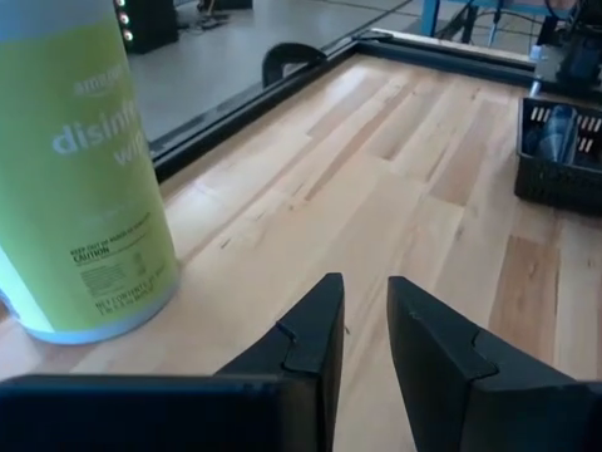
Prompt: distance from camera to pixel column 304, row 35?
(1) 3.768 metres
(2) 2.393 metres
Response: 1

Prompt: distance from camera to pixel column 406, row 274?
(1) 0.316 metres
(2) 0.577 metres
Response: 1

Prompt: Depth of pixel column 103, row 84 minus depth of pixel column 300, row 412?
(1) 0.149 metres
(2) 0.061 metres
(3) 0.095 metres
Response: 1

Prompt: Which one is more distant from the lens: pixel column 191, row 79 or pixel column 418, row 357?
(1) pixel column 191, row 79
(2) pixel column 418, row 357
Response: 1

